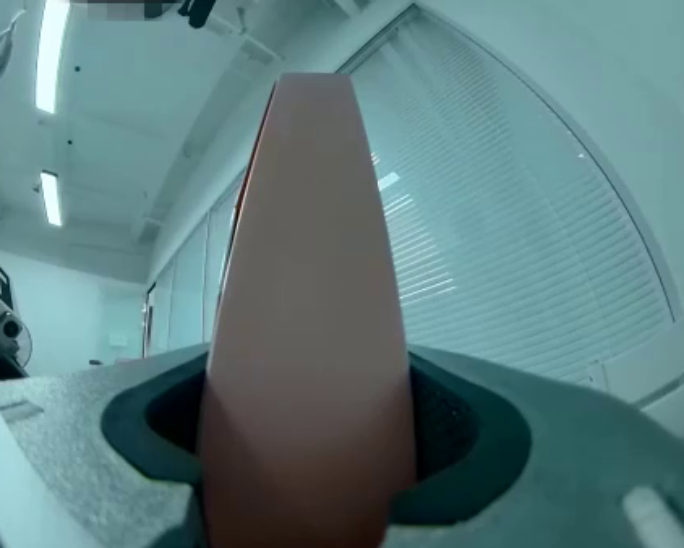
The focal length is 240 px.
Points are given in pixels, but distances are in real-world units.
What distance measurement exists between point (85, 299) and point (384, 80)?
14.845ft

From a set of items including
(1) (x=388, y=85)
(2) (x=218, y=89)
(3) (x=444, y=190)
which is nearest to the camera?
(3) (x=444, y=190)

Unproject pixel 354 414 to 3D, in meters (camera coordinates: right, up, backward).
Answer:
(0.005, -0.047, -0.080)

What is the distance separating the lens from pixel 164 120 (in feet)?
5.783

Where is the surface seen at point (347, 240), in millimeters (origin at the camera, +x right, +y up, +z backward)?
(3, 14, -103)

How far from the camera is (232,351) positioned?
7.8 cm

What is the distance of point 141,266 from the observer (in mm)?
3137

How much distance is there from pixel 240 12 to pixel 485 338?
2474mm

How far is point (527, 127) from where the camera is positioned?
1.704 ft

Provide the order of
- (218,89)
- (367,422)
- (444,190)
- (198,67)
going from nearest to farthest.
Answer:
(367,422) → (444,190) → (198,67) → (218,89)

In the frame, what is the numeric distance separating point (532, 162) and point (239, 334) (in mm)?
753

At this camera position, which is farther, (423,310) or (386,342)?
(423,310)

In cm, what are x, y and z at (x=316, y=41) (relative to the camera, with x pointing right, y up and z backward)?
(-12.2, 153.4, -116.7)

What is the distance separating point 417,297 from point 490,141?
19.68 inches

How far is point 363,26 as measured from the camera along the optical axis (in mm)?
918

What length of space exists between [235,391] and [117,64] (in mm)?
2835

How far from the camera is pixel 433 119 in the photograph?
2.337 feet

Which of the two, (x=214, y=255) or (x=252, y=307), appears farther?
(x=214, y=255)

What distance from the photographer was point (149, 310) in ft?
9.153

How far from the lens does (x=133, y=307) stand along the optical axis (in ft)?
9.782

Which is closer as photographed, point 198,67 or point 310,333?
point 310,333

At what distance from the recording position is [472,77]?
613 millimetres

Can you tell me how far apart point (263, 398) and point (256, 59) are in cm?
245.3
